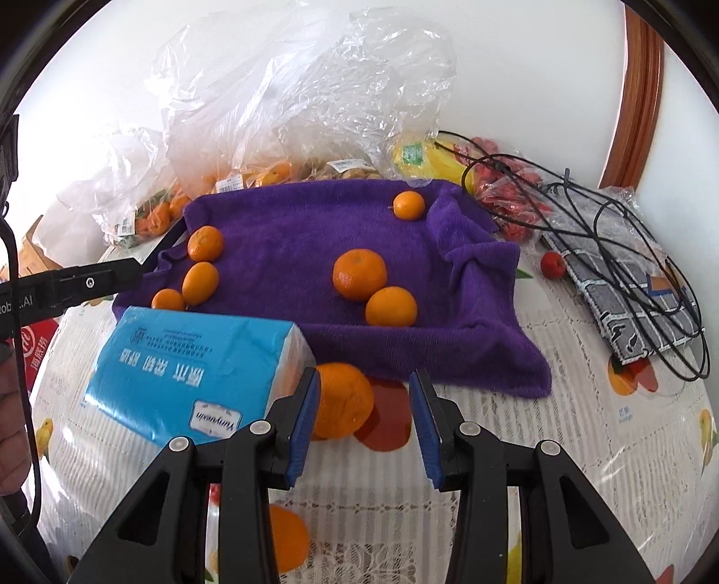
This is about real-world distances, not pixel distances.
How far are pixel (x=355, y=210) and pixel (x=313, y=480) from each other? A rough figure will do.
~27 centimetres
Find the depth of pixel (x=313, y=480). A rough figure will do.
~14 centimetres
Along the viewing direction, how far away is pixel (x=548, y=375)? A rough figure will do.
~16 centimetres
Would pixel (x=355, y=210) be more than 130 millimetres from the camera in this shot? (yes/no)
yes
